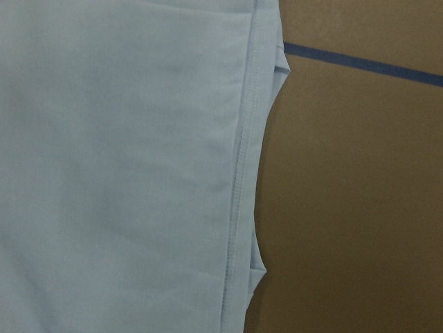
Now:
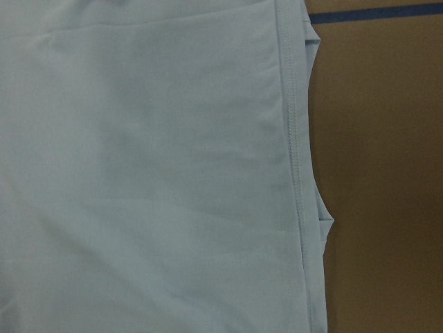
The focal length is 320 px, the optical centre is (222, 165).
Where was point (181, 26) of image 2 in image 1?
[142, 10]
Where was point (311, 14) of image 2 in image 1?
[286, 42]
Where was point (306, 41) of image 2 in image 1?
[276, 67]
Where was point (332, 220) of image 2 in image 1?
[264, 271]
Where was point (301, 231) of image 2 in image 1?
[227, 277]
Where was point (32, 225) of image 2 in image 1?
out of view
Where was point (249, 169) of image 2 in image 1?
[183, 191]
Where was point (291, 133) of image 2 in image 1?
[239, 161]
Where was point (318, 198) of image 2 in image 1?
[253, 241]
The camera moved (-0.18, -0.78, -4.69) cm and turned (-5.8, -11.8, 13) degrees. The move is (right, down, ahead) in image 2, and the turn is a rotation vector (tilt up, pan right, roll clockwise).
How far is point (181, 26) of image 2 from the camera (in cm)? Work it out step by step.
Match in image 1: (142, 10)
Lens distortion: small
With the camera's turn undone = (142, 10) rotated by (5.8, 11.8, -13) degrees = (170, -9)
Disparity in y = -9 - 26 = -35 px
Pixels from centre = -9 - 165 = -174 px
Depth = (focal length · move down - pixels from centre · move ahead) / disparity = (320 · (-0.78) - (-174) · (-4.69)) / (-35) = (-249.6 - 816.06) / (-35) = -1065.66 / (-35) = 30.4 cm
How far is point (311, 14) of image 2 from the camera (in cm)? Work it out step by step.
Match in image 1: (286, 42)
Lens distortion: small
With the camera's turn undone = (286, 42) rotated by (5.8, 11.8, -13) degrees = (326, -26)
Disparity in y = -26 - 14 = -40 px
Pixels from centre = -26 - 165 = -191 px
Depth = (focal length · move down - pixels from centre · move ahead) / disparity = (320 · (-0.78) - (-191) · (-4.69)) / (-40) = (-249.6 - 895.79) / (-40) = -1145.39 / (-40) = 28.6 cm
